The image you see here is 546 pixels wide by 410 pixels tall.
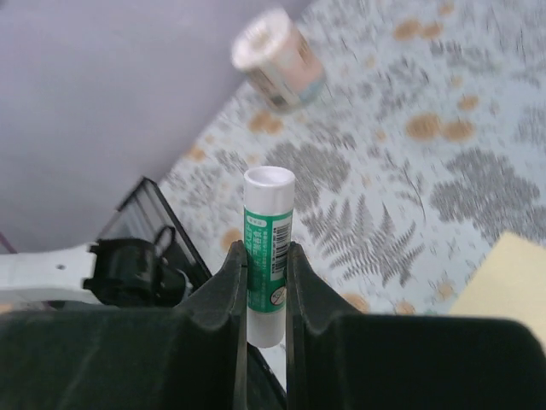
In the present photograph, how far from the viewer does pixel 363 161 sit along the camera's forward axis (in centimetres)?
42.0

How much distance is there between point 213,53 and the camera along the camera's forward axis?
2.149 feet

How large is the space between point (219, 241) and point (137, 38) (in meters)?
0.381

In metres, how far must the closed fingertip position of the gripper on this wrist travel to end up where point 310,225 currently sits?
0.281

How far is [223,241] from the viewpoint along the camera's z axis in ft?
1.638

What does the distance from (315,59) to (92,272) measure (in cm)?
43.5

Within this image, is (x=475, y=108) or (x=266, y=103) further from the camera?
(x=266, y=103)

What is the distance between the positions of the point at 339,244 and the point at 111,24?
50.6 centimetres

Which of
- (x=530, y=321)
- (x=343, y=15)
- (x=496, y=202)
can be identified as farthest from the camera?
(x=343, y=15)

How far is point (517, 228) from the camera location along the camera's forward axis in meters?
0.302

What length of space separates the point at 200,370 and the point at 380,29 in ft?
1.854

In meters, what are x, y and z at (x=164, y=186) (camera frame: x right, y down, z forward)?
(-0.210, -0.043, 0.645)

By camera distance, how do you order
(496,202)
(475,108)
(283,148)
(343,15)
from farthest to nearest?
(343,15) → (283,148) → (475,108) → (496,202)

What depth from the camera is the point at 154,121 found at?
66.6 cm

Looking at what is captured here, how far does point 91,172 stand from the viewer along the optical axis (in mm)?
652

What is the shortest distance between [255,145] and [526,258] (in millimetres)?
387

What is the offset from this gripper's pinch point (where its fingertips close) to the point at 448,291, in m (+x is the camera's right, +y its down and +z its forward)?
(0.166, 0.059, 0.164)

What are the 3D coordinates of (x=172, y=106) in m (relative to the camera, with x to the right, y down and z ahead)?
(-0.201, -0.204, 0.667)

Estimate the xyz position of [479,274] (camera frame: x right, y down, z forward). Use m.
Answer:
(0.189, 0.060, 0.304)

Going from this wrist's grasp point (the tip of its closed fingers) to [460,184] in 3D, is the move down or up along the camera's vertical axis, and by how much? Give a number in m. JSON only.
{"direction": "up", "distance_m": 0.044}

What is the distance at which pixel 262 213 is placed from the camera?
0.401 feet

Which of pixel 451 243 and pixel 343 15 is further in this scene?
pixel 343 15

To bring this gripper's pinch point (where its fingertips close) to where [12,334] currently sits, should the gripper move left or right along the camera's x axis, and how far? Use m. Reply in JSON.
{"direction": "left", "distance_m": 0.024}

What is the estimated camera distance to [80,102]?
22.71 inches

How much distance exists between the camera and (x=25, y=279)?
37.8 centimetres

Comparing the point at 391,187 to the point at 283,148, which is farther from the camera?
the point at 283,148

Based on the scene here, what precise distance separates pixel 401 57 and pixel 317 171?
0.192 metres
